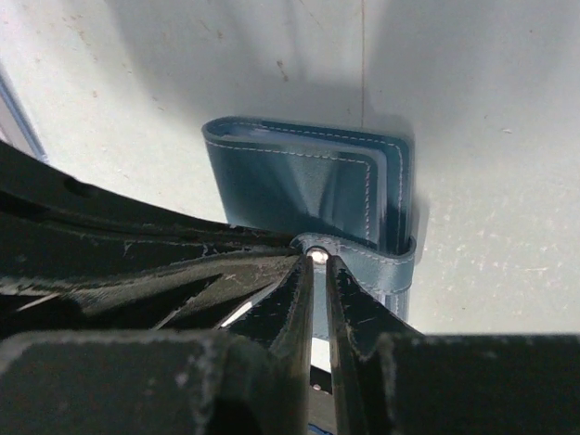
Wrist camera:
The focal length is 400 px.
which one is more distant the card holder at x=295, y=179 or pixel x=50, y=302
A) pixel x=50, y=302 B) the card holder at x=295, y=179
B) the card holder at x=295, y=179

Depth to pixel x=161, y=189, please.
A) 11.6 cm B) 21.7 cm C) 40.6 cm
B) 21.7 cm

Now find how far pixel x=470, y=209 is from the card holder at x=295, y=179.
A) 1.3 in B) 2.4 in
B) 2.4 in

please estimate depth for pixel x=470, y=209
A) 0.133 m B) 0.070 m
A) 0.133 m

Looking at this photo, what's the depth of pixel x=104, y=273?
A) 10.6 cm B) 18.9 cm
A) 10.6 cm

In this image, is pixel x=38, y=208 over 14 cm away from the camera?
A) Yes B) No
B) No

